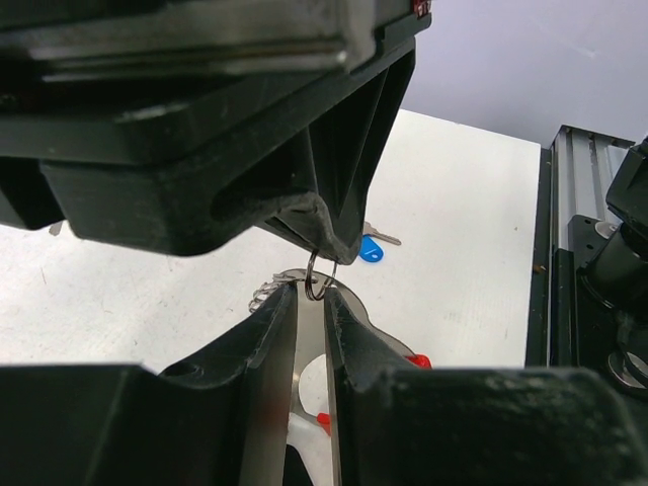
please estimate depth for pixel [556, 359]
1) 610 mm
2) 300 mm
-> 2)
I want the depth gap: how far behind pixel [391, 397] is pixel [363, 352]?
1) 94 mm
2) 52 mm
3) 303 mm
4) 169 mm
-> 2)
What's the depth of pixel [429, 179] in this frame?
1) 281 mm
2) 175 mm
3) 452 mm
4) 725 mm
-> 3)
Pixel [273, 342]: less than 40 mm from camera?
1) No
2) Yes
-> 1)
camera to pixel [501, 365] distance pls
1) 205 mm
2) 297 mm
-> 2)
